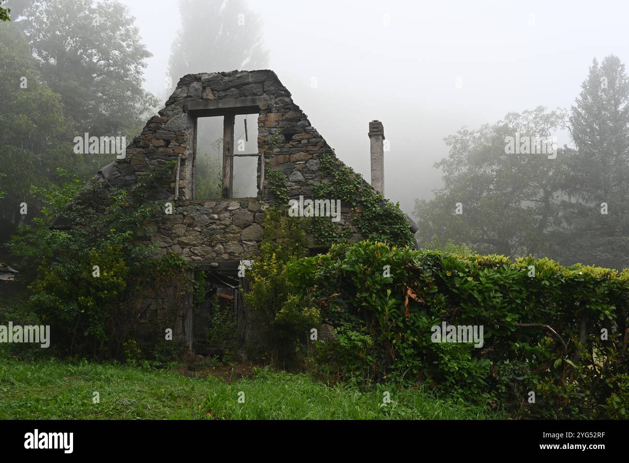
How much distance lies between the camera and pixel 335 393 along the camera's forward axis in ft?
14.8

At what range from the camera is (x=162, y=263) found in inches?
360

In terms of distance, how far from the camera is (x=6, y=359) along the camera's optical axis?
8148mm

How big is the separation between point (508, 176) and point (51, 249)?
84.9ft

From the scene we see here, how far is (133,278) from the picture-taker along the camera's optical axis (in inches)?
360

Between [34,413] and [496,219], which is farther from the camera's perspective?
[496,219]

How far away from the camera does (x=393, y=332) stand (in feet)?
15.8

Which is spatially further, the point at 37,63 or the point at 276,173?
the point at 37,63

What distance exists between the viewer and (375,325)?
4.98m

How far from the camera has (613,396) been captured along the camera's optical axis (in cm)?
452

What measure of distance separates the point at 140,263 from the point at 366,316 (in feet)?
18.5

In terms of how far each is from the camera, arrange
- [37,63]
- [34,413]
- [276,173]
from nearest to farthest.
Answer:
[34,413]
[276,173]
[37,63]

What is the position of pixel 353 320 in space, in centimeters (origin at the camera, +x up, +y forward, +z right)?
(-91, 496, 41)

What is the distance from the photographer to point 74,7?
84.3 ft

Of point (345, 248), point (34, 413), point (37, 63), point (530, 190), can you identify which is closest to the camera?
point (34, 413)

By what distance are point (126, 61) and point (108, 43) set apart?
4.26 ft

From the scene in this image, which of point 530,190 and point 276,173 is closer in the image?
point 276,173

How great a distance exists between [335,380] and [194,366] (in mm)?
4567

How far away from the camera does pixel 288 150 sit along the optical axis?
31.0ft

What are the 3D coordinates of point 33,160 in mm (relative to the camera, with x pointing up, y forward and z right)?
(2836, 19281, -11238)

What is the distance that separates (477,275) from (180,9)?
133 ft

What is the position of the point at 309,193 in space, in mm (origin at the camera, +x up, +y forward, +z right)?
(729, 9250, -88)
